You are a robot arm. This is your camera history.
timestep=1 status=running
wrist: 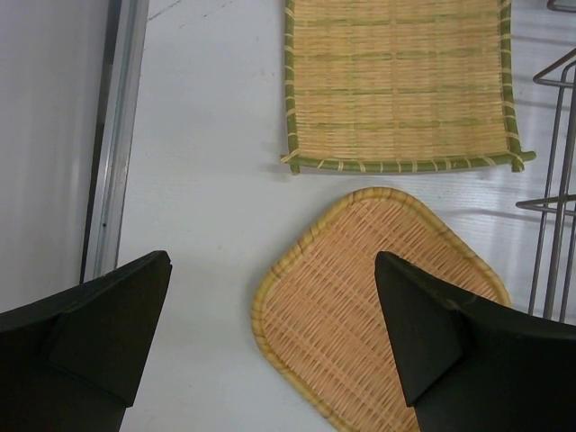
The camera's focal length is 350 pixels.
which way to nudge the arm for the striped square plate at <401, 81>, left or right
right
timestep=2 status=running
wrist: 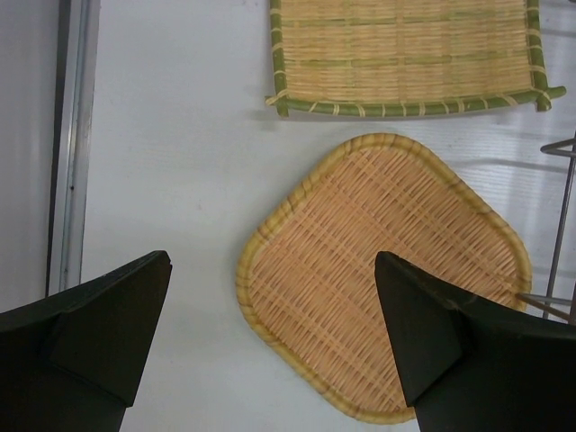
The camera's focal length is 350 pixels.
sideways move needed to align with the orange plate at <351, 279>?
right: 57 millimetres
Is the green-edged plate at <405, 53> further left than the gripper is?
no
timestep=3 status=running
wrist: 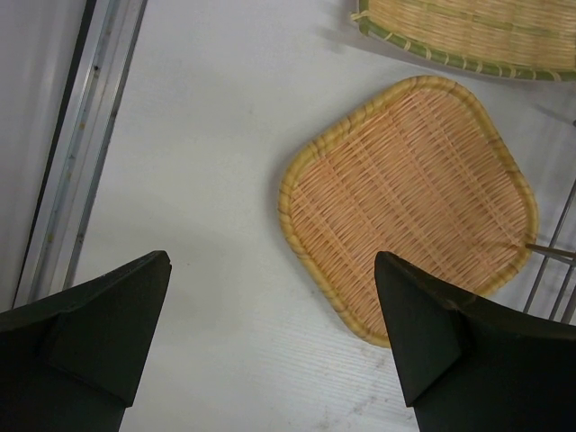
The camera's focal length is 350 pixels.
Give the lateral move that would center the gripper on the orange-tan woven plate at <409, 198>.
right: 112 millimetres
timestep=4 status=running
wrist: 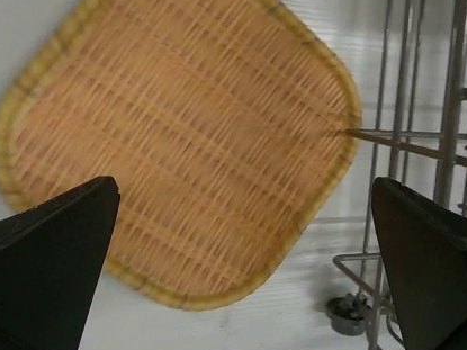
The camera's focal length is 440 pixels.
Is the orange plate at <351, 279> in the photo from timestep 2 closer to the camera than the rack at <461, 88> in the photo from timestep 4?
no
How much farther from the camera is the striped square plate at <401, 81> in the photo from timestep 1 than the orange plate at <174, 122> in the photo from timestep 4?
52 millimetres
